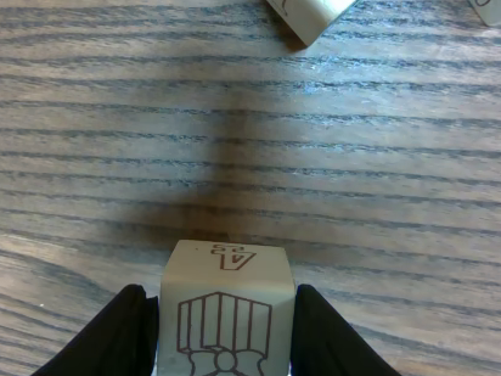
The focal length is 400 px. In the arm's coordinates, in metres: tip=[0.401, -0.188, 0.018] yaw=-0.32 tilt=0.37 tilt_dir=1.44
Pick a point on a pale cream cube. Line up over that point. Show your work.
Pale cream cube: pixel (224, 307)
Spot straight below the gripper: (205, 308)
Gap right in the image ≈ 0.005 m
Gap up in the image ≈ 0.005 m
Image right, in the arm's axes = (cos(yaw), sin(yaw)) = (cos(-0.32), sin(-0.32)) = (0.949, -0.315)
Image up, in the arm's axes = (-sin(yaw), cos(yaw)) = (0.315, 0.949)
Move = gap right × image right + gap up × image up = 0.005 × (0.949, -0.315) + 0.005 × (0.315, 0.949) = (0.006, 0.003) m
New position = tip + move = (0.401, -0.188) + (0.006, 0.003) = (0.407, -0.185) m
Distance to move = √(0.006² + 0.003²) = 0.007 m
Lined up already (within 0.02 m)? 0.007 < 0.02, so yes
